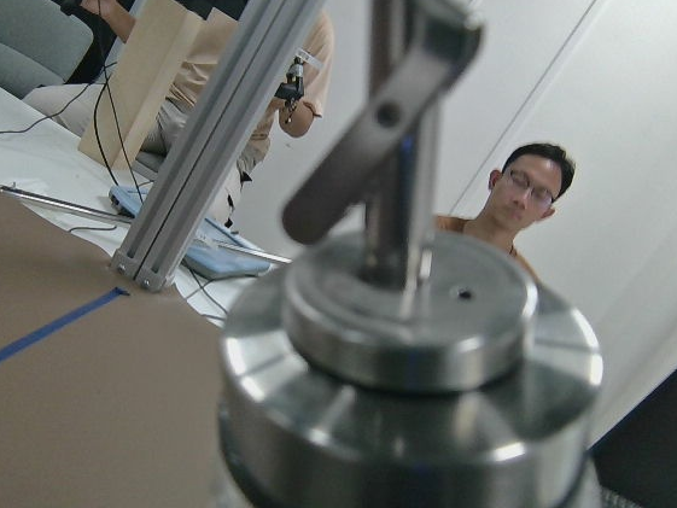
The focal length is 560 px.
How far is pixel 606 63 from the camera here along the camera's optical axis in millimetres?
2325

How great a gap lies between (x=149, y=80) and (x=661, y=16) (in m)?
2.098

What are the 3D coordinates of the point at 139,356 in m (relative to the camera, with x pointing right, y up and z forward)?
(-0.186, -0.096, 0.516)

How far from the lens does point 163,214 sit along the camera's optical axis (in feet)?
1.975

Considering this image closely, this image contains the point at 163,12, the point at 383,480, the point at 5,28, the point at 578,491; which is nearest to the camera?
the point at 383,480

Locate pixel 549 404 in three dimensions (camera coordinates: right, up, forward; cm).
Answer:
(4.5, -3.3, 12.2)

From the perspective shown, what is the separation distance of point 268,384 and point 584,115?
2552 mm

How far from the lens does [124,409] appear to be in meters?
0.444

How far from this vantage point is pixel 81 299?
0.544m

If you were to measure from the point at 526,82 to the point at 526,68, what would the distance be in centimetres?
5.9

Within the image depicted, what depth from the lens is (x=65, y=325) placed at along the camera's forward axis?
0.497 metres

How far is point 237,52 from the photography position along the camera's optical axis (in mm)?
561

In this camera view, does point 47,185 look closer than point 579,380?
No

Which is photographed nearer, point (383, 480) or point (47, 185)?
point (383, 480)

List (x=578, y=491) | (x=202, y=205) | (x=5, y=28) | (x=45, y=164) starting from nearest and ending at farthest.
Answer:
(x=578, y=491), (x=202, y=205), (x=45, y=164), (x=5, y=28)

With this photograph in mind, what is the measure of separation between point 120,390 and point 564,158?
1403 mm

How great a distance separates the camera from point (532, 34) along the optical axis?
2.331 metres

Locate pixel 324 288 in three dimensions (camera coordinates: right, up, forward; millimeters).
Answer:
(-4, -9, 136)

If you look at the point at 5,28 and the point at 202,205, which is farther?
the point at 5,28

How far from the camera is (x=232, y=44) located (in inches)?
22.09

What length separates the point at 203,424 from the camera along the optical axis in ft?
1.585

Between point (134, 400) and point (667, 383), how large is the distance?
2.078ft

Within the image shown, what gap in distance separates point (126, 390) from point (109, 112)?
0.943 meters
